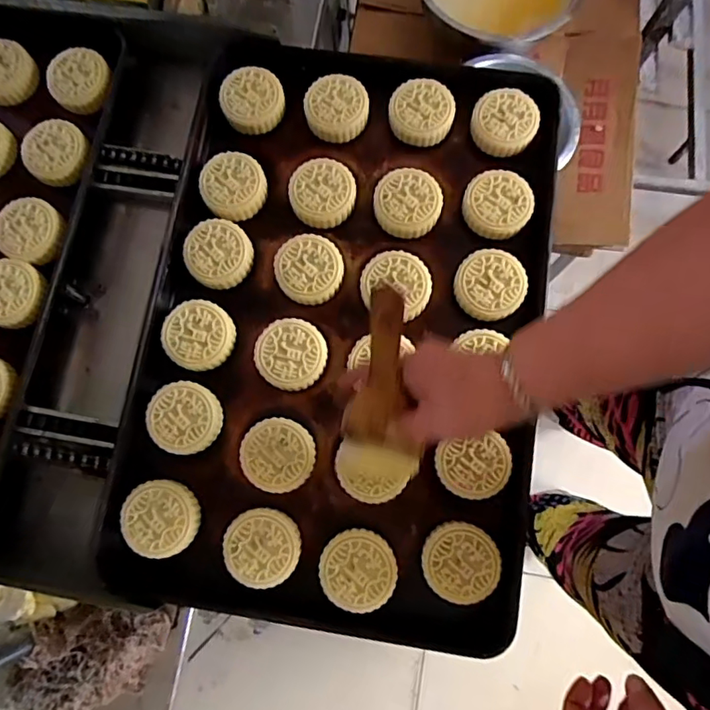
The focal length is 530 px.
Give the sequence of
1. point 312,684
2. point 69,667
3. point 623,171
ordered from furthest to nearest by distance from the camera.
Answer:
point 312,684
point 623,171
point 69,667

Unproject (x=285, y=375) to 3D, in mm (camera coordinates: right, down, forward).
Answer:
(-69, 20, 526)

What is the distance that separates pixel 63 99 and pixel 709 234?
26.03 inches

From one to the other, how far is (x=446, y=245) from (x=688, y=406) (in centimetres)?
28.3

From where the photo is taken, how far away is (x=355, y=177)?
1.959ft

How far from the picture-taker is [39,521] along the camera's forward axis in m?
0.56

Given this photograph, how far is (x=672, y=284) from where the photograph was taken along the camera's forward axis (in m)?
0.30

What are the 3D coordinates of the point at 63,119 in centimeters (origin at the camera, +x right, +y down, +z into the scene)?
(-33.1, -26.8, 60.2)

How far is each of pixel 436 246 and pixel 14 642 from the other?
0.55 meters

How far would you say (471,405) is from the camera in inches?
15.46

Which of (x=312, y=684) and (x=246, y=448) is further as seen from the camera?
(x=312, y=684)

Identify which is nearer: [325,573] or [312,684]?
[325,573]

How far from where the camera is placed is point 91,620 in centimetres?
49.1

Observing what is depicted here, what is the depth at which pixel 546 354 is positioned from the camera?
0.34 metres

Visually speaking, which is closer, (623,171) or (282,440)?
(282,440)

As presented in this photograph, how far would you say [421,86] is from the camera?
586 millimetres

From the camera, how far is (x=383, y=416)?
448 millimetres

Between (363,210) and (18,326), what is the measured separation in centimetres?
39.1

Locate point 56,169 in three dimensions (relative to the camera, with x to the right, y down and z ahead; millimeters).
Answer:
(-330, -206, 585)

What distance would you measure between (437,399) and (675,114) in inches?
54.35

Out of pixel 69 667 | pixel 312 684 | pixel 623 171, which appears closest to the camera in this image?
pixel 69 667

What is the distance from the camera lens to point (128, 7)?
0.60m

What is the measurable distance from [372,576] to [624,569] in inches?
12.66
